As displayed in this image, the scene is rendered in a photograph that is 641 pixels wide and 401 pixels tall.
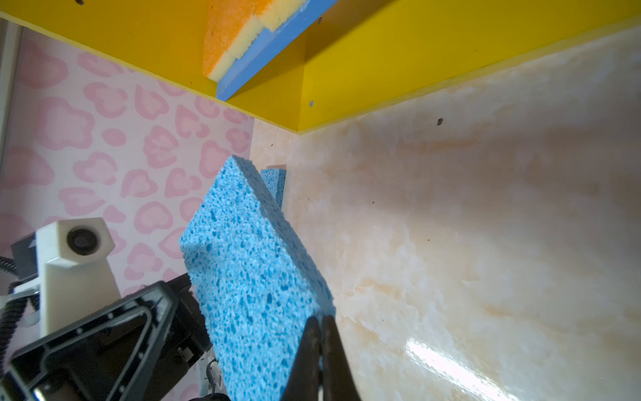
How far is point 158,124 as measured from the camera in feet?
1.641

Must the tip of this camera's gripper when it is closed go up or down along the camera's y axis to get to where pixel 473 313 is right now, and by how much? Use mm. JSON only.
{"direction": "down", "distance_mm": 33}

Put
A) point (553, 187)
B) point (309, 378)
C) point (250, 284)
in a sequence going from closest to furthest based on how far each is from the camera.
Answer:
point (309, 378), point (250, 284), point (553, 187)

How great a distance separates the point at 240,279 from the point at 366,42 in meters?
0.294

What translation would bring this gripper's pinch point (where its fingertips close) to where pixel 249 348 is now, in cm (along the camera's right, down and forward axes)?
(-3.3, 1.7, 1.6)

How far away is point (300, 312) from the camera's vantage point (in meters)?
0.096

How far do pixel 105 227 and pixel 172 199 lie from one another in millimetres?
383

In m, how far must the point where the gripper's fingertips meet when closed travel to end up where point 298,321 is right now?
0.008

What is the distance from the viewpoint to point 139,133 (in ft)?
1.578

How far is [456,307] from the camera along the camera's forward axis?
0.188 metres

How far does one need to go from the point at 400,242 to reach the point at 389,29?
8.80 inches

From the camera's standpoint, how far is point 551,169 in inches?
6.09

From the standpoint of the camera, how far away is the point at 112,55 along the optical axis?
225 millimetres

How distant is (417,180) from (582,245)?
0.117 metres

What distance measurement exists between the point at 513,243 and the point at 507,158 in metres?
0.060

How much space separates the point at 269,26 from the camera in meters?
0.167

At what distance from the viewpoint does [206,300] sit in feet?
0.433

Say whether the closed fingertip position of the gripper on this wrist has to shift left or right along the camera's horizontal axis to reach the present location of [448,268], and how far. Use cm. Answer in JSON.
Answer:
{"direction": "right", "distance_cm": 11.4}

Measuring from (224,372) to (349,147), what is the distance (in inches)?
9.94

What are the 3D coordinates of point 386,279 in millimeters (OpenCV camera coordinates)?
(72, 78, 239)

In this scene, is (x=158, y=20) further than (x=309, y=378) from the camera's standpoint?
Yes

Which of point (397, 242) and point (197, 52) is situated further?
point (197, 52)

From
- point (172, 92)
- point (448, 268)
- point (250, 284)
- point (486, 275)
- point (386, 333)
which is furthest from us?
point (172, 92)

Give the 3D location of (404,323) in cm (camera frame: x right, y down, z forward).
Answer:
(8.3, 11.2, 21.9)

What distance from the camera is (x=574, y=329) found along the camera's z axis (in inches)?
5.48

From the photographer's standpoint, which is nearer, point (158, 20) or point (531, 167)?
point (531, 167)

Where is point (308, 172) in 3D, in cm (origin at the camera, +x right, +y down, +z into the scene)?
(-1.6, -4.3, 36.0)
